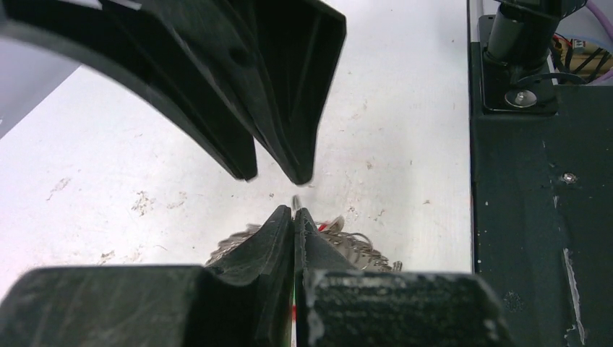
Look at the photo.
**how far away is pixel (174,314) from the camera in this shot**
1.2 inches

**What depth would a depth sensor at the camera report for pixel (436,296)?**
1.2 inches

**Which is farther away in this picture, pixel (69,110) or pixel (381,180)?**
Pixel (69,110)

**I want to know how far pixel (498,184) is from the camera.**
11.5 inches

**Nearer to camera: pixel (264,68), or pixel (389,24)?**
Pixel (264,68)

